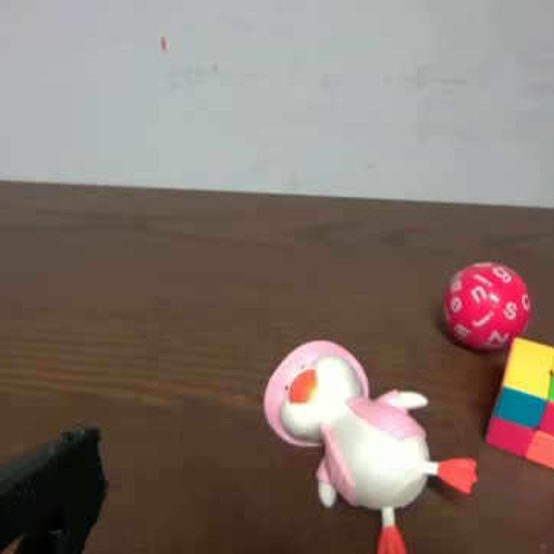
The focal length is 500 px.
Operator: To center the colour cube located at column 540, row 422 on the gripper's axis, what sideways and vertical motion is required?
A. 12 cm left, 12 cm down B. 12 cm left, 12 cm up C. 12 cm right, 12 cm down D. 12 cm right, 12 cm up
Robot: C
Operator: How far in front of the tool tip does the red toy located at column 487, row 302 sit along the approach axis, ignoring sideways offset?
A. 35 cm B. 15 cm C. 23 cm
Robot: C
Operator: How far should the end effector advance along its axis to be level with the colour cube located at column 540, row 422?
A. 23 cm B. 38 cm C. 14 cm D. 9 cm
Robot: C
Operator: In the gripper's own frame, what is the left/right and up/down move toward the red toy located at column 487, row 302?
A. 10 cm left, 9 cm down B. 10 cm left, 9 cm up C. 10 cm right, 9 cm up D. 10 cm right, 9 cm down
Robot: D
